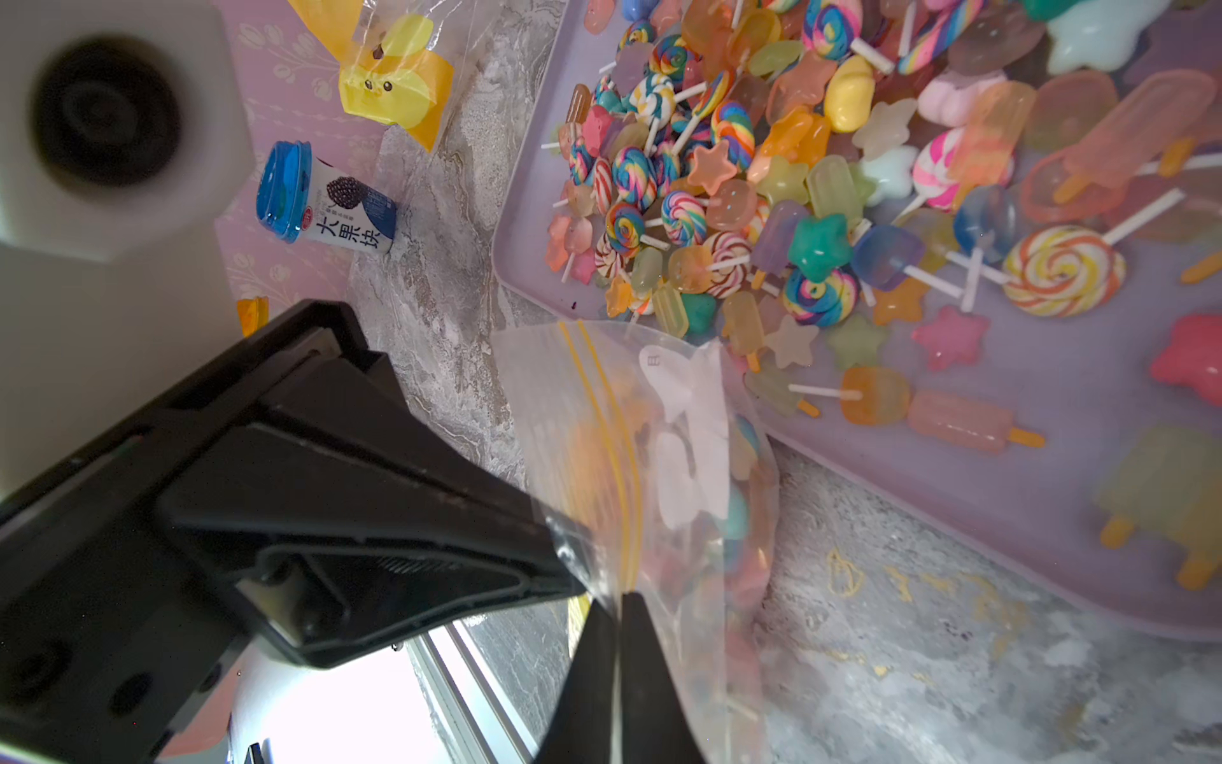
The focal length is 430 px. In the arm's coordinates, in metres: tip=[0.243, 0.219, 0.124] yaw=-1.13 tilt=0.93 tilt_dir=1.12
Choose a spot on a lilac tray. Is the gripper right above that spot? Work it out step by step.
Lilac tray: pixel (1079, 391)
Going straight down, the gripper lands at: (788, 552)
Offset right in the image ≈ 0.093 m
Offset up in the image ≈ 0.054 m
Image right, in the arm's axes = (cos(yaw), sin(yaw)) = (cos(-1.13), sin(-1.13)) = (0.427, -0.904)
Image up, in the arm's axes = (-sin(yaw), cos(yaw)) = (0.904, 0.427)
Move = offset right × image right + offset up × image up = 0.093 × (0.427, -0.904) + 0.054 × (0.904, 0.427) = (0.089, -0.061) m
Target = tip + move = (0.243, 0.219) + (0.089, -0.061) = (0.332, 0.158) m
Distance to move = √(0.089² + (-0.061)²) = 0.108 m
Lined up (within 0.02 m)? 0.108 ≥ 0.02, so no
